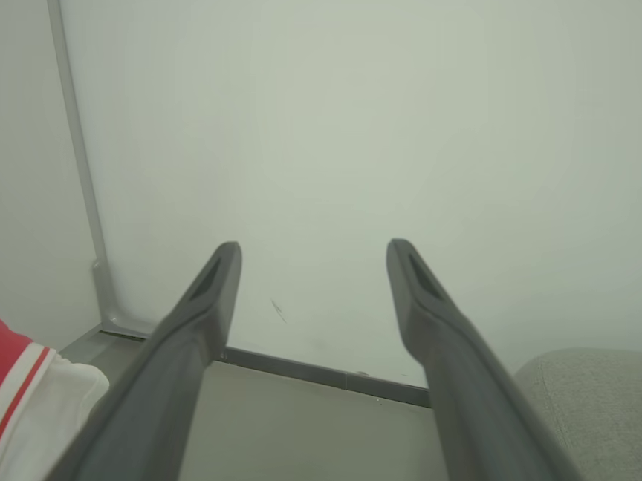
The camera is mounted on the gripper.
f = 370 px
Measure how far the surface at column 445, row 218 and the surface at column 475, row 138 are from each other. Use a full sentence.

Between the surface at column 445, row 218 and the surface at column 475, row 138, the distance is 5.6 inches.

Which one is more distant from the lens: the surface at column 279, row 84 or the surface at column 127, row 140? Use a full sentence.

Ranking the surface at column 279, row 84 and the surface at column 127, row 140 by depth, the farther comes out as the surface at column 127, row 140.

When you look at this picture and think about how far things are from the camera, which would you say is nearer, the surface at column 172, row 55 or the surface at column 475, row 138? Use a full sentence.

The surface at column 172, row 55 and the surface at column 475, row 138 differ in depth, and the closer of them is the surface at column 475, row 138.

Say the depth of the surface at column 29, row 99. Use a full sentence.

In camera coordinates, the surface at column 29, row 99 has a depth of 28.9 inches.

Work out whether the surface at column 546, row 14 or the surface at column 445, row 218 is the more distant one. Use a full sentence.

As for the surface at column 546, row 14 and the surface at column 445, row 218, the farther away is the surface at column 445, row 218.

How far is the surface at column 279, row 84 from the surface at column 127, row 140? Use a full sentence.

The distance of the surface at column 279, row 84 from the surface at column 127, row 140 is about 15.4 inches.

Kindly provide the distance between the surface at column 546, row 14 and the surface at column 172, row 55. Use a full sentence.

The distance separating the surface at column 546, row 14 and the surface at column 172, row 55 is roughly 25.3 inches.

